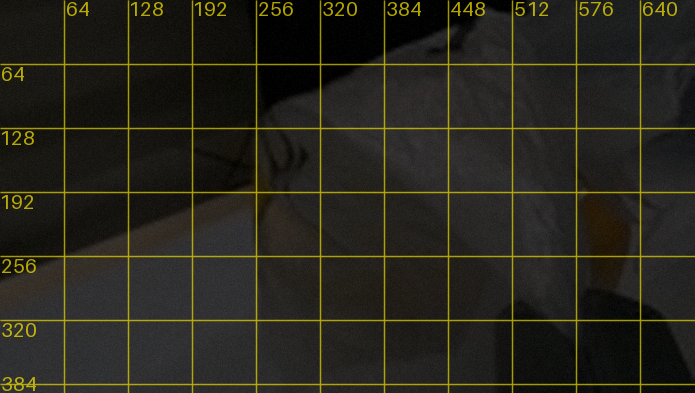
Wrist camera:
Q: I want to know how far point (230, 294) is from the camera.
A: 0.54 m
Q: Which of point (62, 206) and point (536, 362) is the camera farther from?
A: Point (62, 206)
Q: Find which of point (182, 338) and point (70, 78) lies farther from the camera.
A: Point (70, 78)
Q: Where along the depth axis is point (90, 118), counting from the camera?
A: 1.83 m
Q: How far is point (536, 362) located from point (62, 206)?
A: 2.02 m
